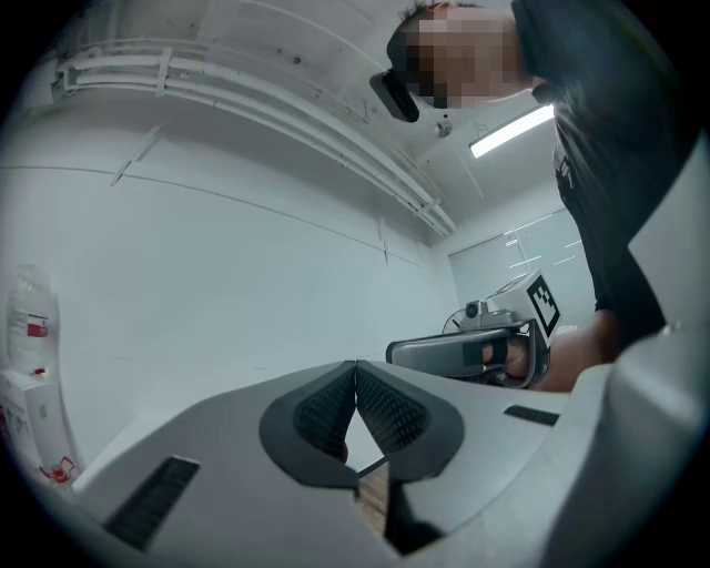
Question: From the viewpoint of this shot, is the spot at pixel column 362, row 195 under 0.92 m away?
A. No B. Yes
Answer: A.

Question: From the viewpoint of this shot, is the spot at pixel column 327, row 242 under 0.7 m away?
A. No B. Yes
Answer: A.

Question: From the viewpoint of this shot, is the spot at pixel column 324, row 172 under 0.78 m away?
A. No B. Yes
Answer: A.

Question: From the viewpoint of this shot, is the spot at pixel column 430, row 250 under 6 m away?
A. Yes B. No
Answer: A.

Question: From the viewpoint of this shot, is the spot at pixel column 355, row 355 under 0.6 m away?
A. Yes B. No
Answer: B.

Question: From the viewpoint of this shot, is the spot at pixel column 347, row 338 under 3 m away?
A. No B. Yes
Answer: B.

